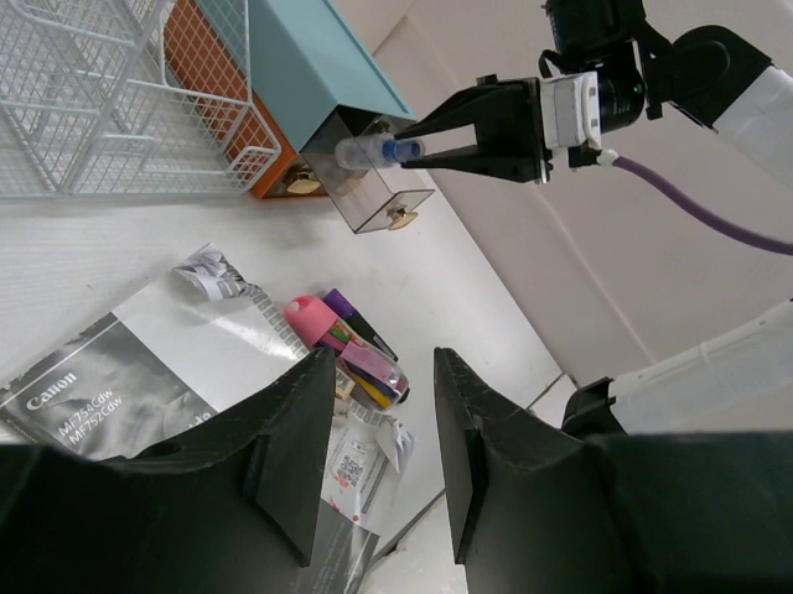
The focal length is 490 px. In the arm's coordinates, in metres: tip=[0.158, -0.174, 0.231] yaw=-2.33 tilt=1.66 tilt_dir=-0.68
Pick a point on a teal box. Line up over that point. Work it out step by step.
Teal box: pixel (312, 71)
Going straight down, the gripper lands at: (120, 557)
Offset right in the image ≈ -0.029 m (measured parallel to the ground, though from here the point appears right of the landing spot)
Offset up in the image ≈ 0.386 m
Image right, in the arm's axes = (cos(yaw), sin(yaw)) = (cos(-2.33), sin(-2.33)) = (-0.688, -0.725)
Image up, in the arm's axes = (-sin(yaw), cos(yaw)) = (0.725, -0.688)
Move = offset right × image right + offset up × image up = -0.029 × (-0.688, -0.725) + 0.386 × (0.725, -0.688) = (0.300, -0.245) m
New position = tip + move = (0.158, -0.174) + (0.300, -0.245) = (0.458, -0.419) m
Length of the move = √(0.300² + (-0.245)²) = 0.387 m
Lined up before the move (within 0.02 m)? 0.387 ≥ 0.02, so no
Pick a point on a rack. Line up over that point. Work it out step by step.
Rack: pixel (100, 120)
Going straight down, the gripper lands at: (120, 557)
Offset right in the image ≈ -0.135 m
Offset up in the image ≈ 0.226 m
Image right, in the arm's axes = (cos(yaw), sin(yaw)) = (cos(-2.33), sin(-2.33)) = (-0.688, -0.725)
Image up, in the arm's axes = (-sin(yaw), cos(yaw)) = (0.725, -0.688)
Move = offset right × image right + offset up × image up = -0.135 × (-0.688, -0.725) + 0.226 × (0.725, -0.688) = (0.257, -0.058) m
New position = tip + move = (0.158, -0.174) + (0.257, -0.058) = (0.415, -0.232) m
Length of the move = √(0.257² + (-0.058)²) = 0.263 m
Lined up before the move (within 0.02 m)? 0.263 ≥ 0.02, so no
